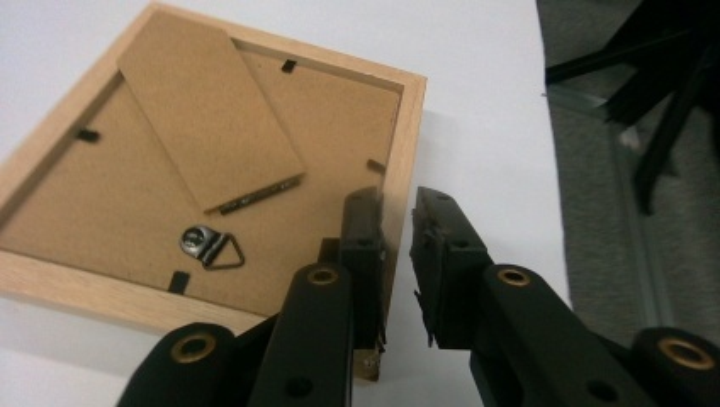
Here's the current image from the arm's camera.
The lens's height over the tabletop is 0.136 m.
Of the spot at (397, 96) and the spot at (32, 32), the spot at (397, 96) is higher.
